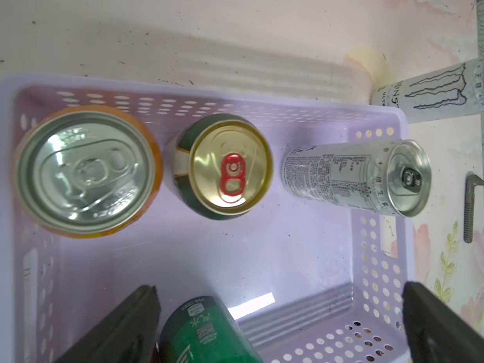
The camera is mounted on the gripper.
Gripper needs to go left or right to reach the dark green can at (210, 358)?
left

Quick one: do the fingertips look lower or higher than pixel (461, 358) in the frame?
higher

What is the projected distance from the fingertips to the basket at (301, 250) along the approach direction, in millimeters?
172 millimeters

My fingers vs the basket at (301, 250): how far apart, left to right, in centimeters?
2.6 centimeters to the right

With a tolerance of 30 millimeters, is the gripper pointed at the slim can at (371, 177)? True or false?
false

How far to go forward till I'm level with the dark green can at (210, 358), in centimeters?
3.4 centimeters

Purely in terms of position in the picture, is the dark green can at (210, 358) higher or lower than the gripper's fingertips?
lower

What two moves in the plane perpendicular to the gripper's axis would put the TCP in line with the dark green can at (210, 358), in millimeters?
46 millimeters to the left, 105 millimeters down

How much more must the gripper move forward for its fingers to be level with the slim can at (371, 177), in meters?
0.101 meters

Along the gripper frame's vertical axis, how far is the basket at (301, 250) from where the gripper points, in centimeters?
15.7 centimeters down

